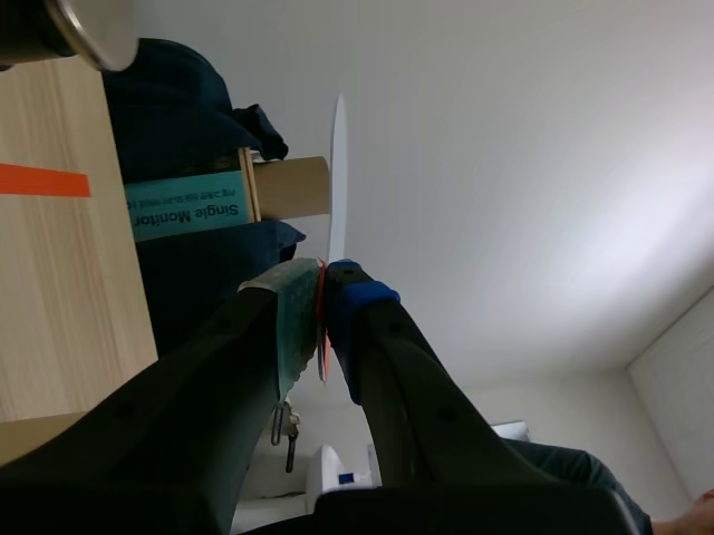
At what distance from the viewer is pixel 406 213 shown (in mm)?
1291

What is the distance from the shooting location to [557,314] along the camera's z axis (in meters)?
1.887

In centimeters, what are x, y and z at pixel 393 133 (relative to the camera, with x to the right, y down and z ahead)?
(7.1, -32.2, 106.4)

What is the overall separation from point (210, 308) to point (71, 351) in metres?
0.217

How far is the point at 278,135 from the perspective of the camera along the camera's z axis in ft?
1.952

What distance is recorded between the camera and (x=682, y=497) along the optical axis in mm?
2134

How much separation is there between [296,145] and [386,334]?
103.6cm

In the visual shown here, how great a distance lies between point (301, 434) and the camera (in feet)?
8.130

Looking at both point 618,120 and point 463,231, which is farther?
point 463,231

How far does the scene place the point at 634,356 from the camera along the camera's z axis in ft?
7.695

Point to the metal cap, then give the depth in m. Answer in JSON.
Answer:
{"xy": [83, 29], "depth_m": 0.111}

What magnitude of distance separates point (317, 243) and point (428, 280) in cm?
45.5

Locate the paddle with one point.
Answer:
(338, 178)

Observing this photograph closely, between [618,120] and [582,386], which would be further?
[582,386]

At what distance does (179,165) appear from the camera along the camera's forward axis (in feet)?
1.642

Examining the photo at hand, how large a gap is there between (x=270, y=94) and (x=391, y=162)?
0.346 m

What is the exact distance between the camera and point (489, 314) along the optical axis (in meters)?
1.819

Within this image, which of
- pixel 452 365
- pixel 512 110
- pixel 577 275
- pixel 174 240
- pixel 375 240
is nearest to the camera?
pixel 174 240

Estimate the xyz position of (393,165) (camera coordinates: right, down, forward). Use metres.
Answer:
(0.076, -0.261, 1.144)
